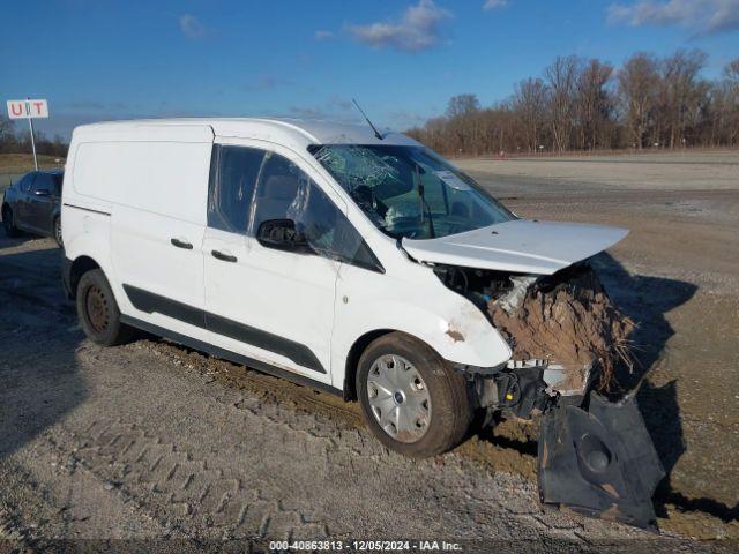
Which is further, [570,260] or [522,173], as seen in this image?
[522,173]

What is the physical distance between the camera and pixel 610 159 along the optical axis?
179ft

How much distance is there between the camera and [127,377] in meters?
5.39

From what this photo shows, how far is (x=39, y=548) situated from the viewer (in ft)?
10.4

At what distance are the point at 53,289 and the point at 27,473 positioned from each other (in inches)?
213

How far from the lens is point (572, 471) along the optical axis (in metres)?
3.45

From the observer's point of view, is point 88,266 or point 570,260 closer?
point 570,260

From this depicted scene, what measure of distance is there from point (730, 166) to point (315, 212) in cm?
3923

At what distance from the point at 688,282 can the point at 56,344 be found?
7901 mm

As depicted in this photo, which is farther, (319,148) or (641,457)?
(319,148)

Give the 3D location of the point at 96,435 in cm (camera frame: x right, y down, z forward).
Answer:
(-190, 111, 435)

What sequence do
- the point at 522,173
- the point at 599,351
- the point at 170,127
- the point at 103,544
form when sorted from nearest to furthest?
1. the point at 103,544
2. the point at 599,351
3. the point at 170,127
4. the point at 522,173

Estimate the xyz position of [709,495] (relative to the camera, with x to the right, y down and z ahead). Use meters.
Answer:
(1.98, 1.28, 3.64)

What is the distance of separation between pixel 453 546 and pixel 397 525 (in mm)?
328

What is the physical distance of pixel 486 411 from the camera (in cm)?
410

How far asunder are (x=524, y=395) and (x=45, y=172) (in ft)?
41.9

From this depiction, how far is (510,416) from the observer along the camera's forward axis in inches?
151

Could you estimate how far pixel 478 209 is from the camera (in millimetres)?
4926

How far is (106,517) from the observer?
3.43m

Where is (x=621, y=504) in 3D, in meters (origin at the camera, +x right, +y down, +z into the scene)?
(1.33, 1.20, 3.29)

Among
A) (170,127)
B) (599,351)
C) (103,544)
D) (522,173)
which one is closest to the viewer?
(103,544)

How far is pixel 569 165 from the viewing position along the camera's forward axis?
4584cm

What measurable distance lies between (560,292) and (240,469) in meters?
2.30
